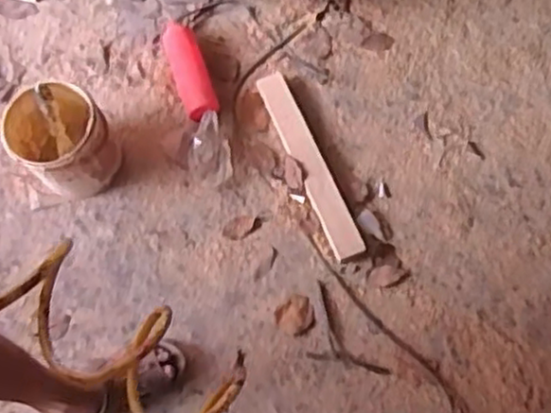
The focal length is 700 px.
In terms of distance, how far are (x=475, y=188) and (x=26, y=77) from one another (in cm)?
104.9

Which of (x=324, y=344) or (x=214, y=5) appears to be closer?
(x=324, y=344)

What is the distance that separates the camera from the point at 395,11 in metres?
1.643

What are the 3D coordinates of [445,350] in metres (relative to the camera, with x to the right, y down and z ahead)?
(0.331, 0.280, 1.356)

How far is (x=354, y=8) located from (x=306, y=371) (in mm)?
850

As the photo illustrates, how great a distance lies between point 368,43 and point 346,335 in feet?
2.261

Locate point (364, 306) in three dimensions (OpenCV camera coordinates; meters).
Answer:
(0.178, 0.201, 1.403)

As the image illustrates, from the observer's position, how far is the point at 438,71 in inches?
62.34

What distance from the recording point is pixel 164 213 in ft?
4.919

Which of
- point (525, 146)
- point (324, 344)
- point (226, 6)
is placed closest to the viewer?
point (324, 344)

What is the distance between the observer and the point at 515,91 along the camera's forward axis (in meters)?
1.560

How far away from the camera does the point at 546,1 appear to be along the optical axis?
5.381ft

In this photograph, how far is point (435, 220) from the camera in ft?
4.805

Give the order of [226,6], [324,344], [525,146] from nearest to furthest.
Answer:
1. [324,344]
2. [525,146]
3. [226,6]

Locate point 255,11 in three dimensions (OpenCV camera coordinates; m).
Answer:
(-0.048, -0.462, 1.665)

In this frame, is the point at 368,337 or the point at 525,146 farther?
the point at 525,146

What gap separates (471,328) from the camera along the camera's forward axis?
1371mm

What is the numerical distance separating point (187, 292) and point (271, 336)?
7.58 inches

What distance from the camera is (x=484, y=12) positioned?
1634 millimetres

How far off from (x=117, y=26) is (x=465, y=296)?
39.19 inches

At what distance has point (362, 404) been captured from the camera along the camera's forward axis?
4.363ft

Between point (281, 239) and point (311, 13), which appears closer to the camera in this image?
point (281, 239)

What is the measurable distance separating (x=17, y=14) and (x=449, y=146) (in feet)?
3.525
